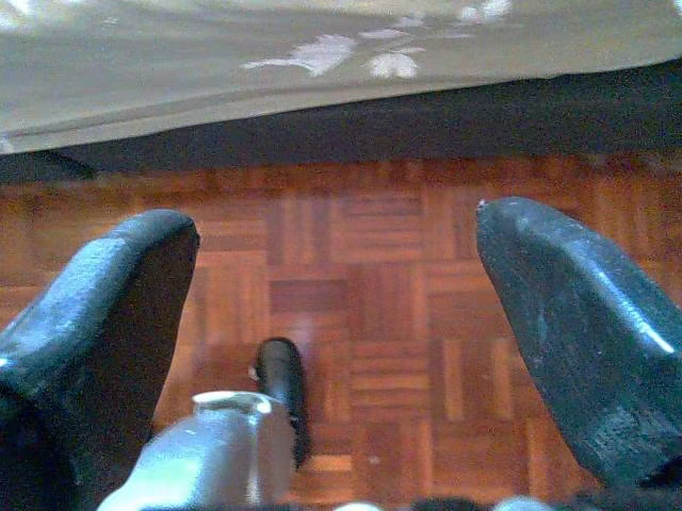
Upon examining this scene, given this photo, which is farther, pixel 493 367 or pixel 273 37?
pixel 493 367

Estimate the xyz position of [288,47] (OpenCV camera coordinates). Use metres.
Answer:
(-0.046, -0.170, 0.359)

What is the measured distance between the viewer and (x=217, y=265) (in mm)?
692

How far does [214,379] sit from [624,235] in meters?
0.69

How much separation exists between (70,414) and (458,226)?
0.67m

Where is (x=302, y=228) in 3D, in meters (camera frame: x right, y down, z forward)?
(-0.065, -0.035, 0.690)

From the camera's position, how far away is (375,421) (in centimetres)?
66.9

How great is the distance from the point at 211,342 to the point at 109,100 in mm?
399

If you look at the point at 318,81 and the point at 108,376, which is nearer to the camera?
the point at 108,376

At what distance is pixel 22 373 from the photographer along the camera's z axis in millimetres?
52

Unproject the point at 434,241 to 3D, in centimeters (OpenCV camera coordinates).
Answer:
(14.5, -1.4, 68.3)

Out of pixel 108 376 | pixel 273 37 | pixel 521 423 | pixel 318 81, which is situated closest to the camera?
pixel 108 376

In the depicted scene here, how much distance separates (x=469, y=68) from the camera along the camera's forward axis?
399 mm

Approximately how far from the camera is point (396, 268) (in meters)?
0.68

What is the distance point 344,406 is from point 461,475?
0.21 meters

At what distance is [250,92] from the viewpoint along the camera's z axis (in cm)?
41.6

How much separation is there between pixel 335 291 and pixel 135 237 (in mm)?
613

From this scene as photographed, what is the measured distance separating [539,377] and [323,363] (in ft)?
2.04

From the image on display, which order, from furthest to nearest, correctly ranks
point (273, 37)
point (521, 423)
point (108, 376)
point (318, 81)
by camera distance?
point (521, 423) > point (318, 81) > point (273, 37) > point (108, 376)

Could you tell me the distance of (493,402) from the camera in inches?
26.14

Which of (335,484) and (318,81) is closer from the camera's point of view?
(318,81)

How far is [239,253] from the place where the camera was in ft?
2.27

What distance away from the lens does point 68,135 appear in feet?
1.55
